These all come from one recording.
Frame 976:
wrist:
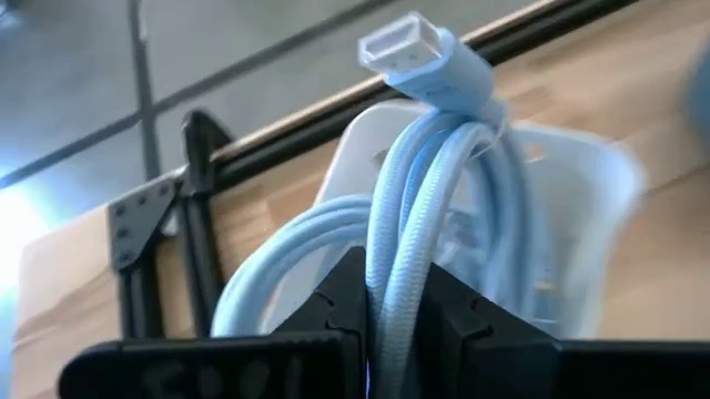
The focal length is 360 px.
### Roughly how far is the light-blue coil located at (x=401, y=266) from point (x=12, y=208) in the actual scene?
7.2 ft.

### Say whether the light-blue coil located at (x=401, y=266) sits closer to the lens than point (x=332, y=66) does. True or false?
True.

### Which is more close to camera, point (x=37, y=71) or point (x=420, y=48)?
Point (x=420, y=48).

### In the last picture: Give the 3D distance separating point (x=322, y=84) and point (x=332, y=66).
0.3 ft.

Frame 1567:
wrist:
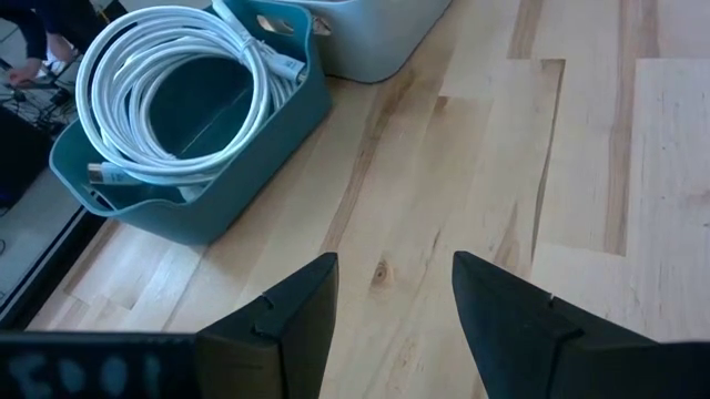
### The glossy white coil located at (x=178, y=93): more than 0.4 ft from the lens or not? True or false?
True.

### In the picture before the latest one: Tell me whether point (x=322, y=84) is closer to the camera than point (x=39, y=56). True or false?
True.

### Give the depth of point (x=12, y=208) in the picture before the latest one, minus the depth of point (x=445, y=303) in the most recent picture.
4.6 ft.

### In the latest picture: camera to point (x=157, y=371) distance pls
0.1 ft.

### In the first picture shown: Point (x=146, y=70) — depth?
5.7 ft.

